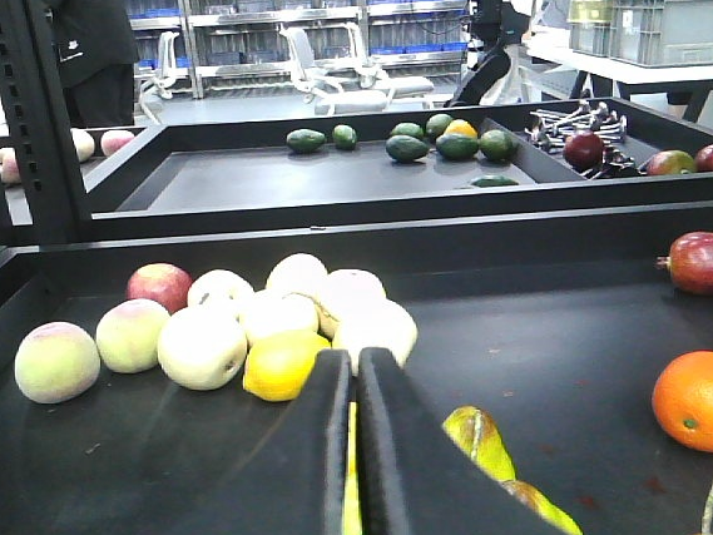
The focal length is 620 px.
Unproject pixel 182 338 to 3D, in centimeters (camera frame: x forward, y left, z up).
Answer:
(59.9, 16.7, -6.8)

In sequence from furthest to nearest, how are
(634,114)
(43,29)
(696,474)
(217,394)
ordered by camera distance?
(634,114) > (43,29) > (217,394) > (696,474)

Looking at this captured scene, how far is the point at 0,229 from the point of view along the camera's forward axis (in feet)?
2.94

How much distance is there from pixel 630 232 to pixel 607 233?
0.102 feet

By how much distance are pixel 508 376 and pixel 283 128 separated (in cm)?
111.4

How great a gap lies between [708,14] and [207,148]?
64.46 inches

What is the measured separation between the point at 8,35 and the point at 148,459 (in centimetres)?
54.1

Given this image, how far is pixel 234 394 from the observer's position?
0.62 metres

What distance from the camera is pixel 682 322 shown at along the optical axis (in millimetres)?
704

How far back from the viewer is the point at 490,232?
836mm

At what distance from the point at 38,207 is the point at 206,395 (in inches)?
15.73

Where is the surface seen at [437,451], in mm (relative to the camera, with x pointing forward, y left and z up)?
(83, -11, -24)

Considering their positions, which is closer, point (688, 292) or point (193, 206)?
point (688, 292)

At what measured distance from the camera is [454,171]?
1299mm

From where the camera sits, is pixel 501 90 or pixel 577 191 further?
pixel 501 90

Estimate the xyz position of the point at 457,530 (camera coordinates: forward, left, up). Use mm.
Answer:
(64, -10, -26)

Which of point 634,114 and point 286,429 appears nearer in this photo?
point 286,429

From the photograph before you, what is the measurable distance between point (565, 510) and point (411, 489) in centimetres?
44.9

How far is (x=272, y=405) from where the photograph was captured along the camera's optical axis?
60.0 cm

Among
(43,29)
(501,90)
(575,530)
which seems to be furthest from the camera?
(501,90)

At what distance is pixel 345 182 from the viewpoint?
4.136ft

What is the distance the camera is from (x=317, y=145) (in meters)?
1.50

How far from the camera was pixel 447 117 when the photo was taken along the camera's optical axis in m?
1.52
